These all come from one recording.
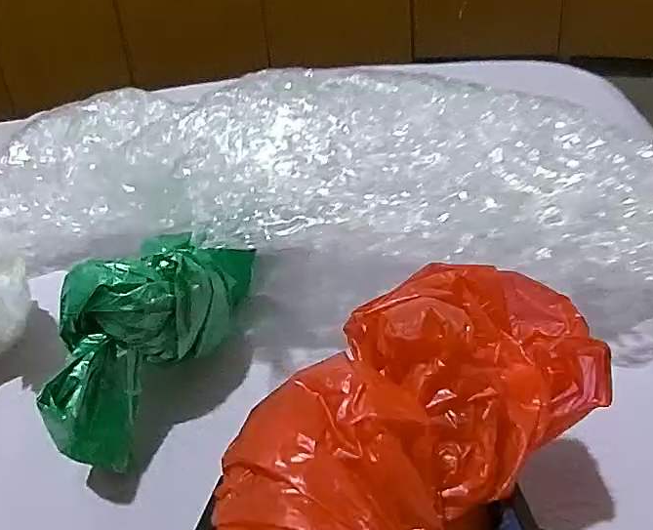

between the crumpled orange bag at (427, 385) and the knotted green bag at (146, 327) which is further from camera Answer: The knotted green bag.
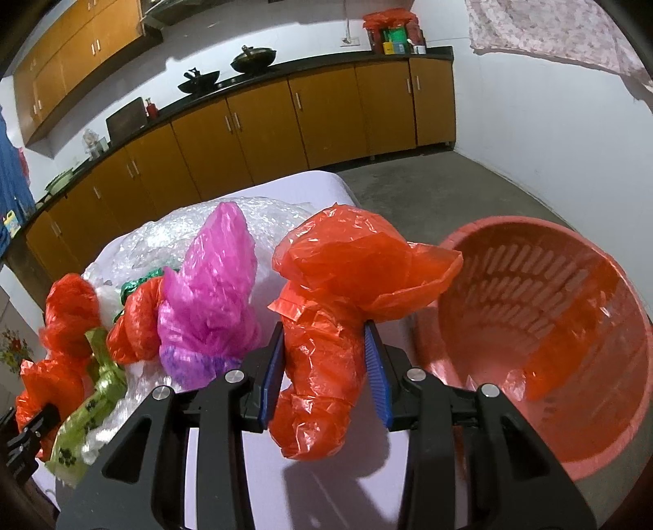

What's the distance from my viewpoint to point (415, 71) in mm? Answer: 1195 mm.
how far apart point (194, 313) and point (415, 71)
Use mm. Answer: 1800 mm.
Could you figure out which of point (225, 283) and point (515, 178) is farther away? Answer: Point (515, 178).
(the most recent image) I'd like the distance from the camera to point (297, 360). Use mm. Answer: 93 mm.
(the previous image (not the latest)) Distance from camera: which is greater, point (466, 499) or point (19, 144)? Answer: Point (19, 144).
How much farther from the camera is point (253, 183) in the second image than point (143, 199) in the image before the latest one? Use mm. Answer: 1323 mm.
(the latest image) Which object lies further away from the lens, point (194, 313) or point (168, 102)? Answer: Point (168, 102).
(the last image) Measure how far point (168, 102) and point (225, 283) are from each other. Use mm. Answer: 2152 mm.
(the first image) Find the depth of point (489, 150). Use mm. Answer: 184 mm.
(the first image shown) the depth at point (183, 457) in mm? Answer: 167 mm.
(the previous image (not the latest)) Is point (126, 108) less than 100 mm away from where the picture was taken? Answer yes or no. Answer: No.
